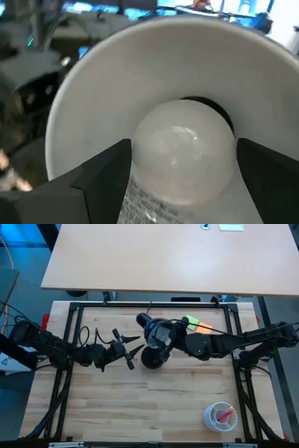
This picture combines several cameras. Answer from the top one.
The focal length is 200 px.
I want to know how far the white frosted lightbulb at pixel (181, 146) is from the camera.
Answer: That's 4.1 inches.
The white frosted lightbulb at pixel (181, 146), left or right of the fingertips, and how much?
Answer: 0.1 inches left.
